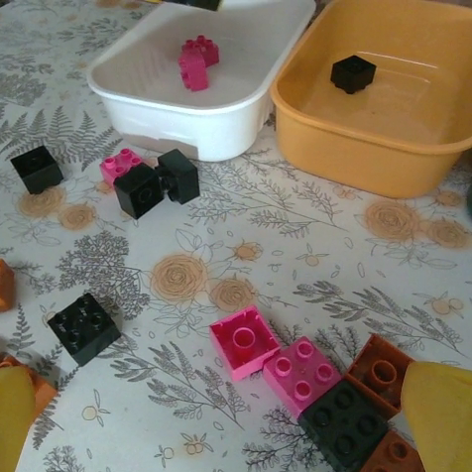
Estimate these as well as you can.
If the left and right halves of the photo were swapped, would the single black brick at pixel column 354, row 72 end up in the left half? Yes
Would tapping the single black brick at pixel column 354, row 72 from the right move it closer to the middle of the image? Yes
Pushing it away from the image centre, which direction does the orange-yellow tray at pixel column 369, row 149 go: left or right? Right
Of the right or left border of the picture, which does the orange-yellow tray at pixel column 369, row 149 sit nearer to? Right
